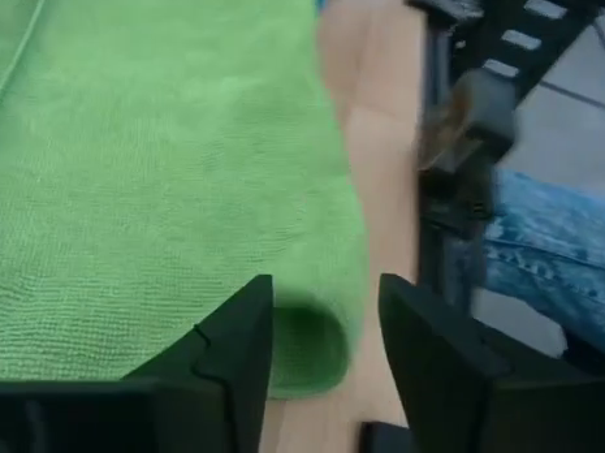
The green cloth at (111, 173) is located 12 cm from the end effector's fingertips.
